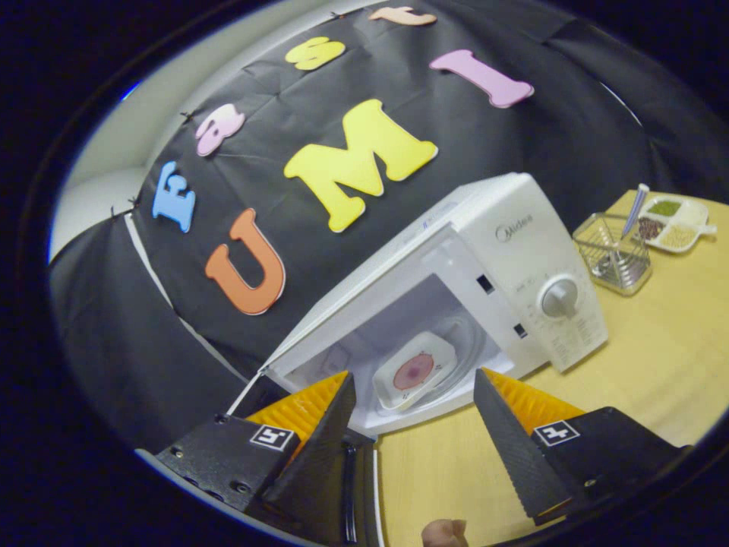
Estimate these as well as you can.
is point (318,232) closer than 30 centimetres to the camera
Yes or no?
No.
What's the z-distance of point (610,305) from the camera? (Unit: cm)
20.7 centimetres.
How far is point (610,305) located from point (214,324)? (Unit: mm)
1088 millimetres.
